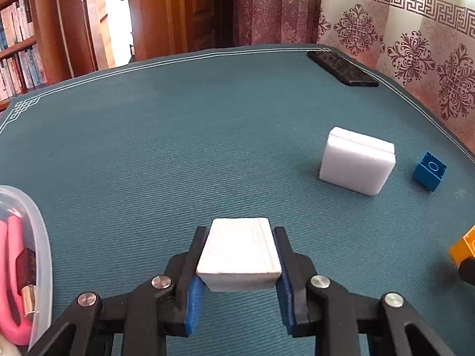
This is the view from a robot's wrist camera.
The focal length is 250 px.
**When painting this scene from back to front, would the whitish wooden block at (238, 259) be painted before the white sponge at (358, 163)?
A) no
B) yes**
A)

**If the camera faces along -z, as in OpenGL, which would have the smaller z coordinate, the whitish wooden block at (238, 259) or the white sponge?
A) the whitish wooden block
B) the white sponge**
B)

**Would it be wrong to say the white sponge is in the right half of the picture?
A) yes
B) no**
B)

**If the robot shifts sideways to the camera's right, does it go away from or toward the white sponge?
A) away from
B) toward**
B)

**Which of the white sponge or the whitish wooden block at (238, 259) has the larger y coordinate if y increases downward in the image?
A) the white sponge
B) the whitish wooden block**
B)

